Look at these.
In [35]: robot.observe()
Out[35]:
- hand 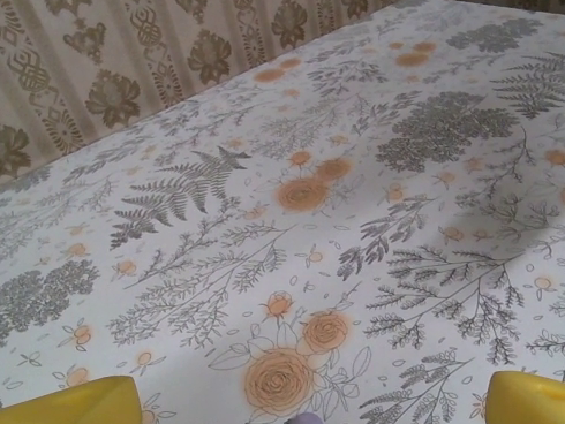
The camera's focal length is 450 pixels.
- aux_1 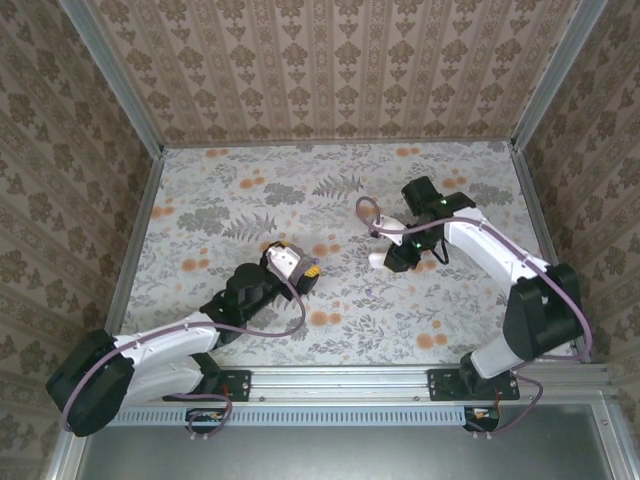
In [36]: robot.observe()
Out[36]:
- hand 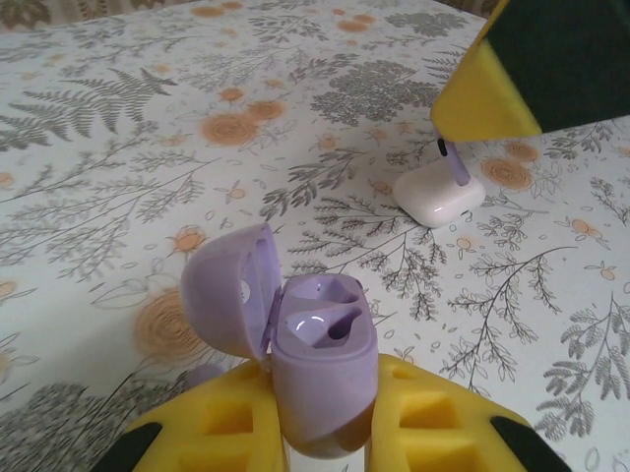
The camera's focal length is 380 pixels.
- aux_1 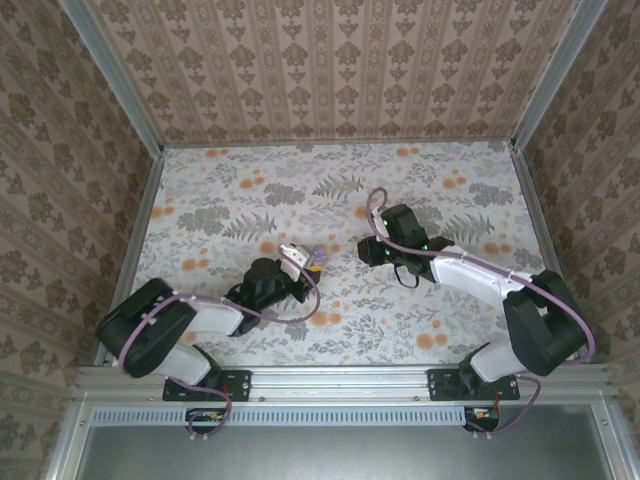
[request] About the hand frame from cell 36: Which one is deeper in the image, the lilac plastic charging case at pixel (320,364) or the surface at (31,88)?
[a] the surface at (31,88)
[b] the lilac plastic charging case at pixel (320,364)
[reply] [a]
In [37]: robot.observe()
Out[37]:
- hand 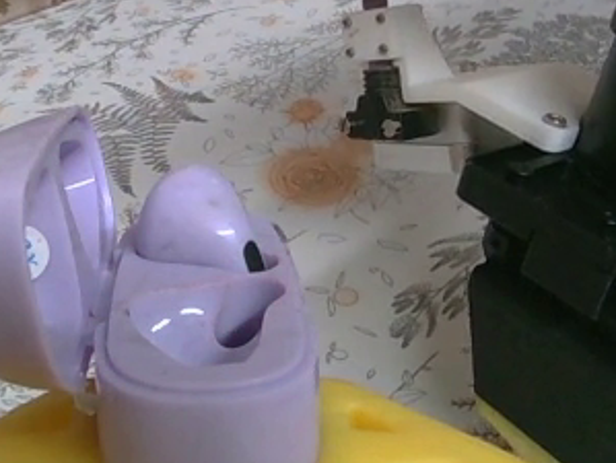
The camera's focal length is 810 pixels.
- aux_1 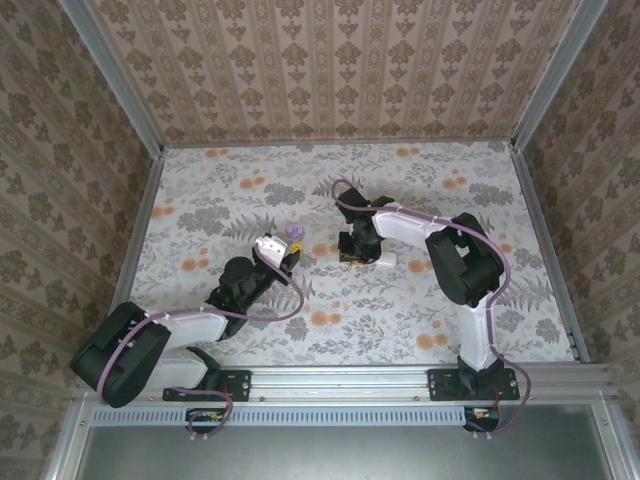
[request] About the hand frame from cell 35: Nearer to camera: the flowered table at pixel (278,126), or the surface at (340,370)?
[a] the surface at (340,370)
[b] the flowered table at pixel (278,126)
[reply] [a]
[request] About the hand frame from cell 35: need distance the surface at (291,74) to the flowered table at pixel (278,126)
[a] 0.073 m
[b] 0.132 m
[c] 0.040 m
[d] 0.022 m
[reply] [b]
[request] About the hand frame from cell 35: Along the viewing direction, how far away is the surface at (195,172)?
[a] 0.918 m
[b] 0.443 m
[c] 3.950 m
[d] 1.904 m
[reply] [b]
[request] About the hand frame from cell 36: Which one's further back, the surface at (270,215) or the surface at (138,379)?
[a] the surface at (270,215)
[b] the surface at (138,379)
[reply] [a]
